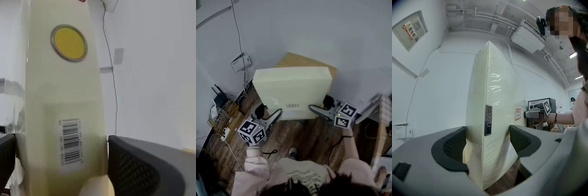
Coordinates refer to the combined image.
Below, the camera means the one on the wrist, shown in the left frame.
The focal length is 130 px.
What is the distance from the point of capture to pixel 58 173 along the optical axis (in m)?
0.086

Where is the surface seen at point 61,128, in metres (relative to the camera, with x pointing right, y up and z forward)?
(-0.025, -0.022, 0.088)

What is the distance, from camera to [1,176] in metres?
0.074

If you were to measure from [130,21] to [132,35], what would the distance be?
0.132 m

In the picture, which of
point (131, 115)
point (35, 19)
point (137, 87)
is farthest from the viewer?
point (131, 115)

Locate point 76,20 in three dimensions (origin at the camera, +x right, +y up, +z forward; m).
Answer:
(-0.016, 0.065, 0.095)

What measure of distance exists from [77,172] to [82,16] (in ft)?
0.422

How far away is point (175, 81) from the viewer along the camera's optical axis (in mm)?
761

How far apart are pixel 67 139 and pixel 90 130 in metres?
0.020

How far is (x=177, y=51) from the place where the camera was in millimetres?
699

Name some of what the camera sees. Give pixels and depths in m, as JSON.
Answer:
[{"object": "box", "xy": [61, 130], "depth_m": 0.088}]

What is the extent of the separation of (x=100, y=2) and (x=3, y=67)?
1.476 metres

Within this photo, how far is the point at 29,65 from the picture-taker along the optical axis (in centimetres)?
7.6

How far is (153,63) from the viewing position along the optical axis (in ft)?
3.015

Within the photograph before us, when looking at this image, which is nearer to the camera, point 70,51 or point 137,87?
point 70,51

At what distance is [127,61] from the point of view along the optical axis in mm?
1261

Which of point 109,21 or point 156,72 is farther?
point 109,21

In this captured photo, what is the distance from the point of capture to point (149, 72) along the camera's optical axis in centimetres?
98.1
